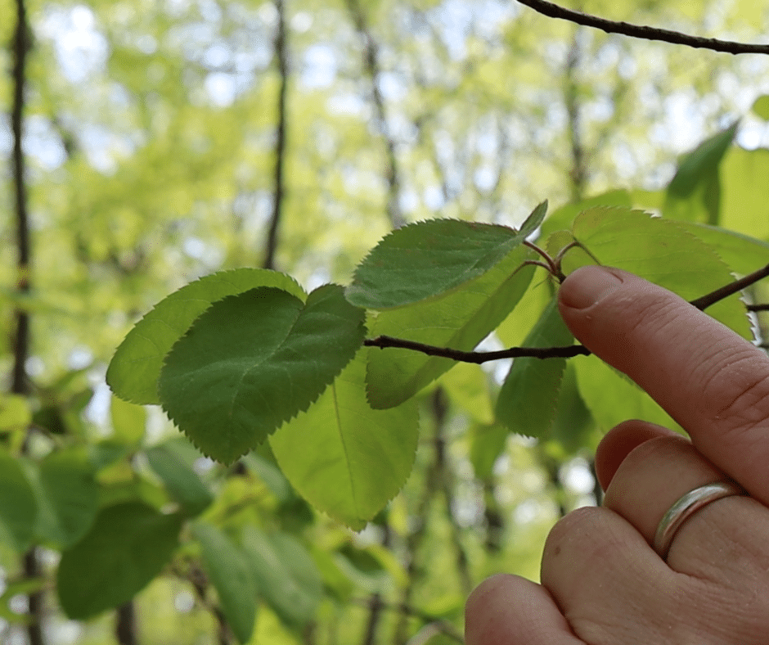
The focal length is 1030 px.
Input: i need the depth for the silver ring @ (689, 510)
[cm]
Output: 19.1 cm
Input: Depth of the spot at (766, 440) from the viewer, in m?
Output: 0.188 m
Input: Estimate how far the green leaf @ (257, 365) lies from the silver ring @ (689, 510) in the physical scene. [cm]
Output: 8.4 cm
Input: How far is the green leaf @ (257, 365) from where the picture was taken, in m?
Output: 0.177 m
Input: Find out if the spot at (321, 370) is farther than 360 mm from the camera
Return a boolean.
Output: false
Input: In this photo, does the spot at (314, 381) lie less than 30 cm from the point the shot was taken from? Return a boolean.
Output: true
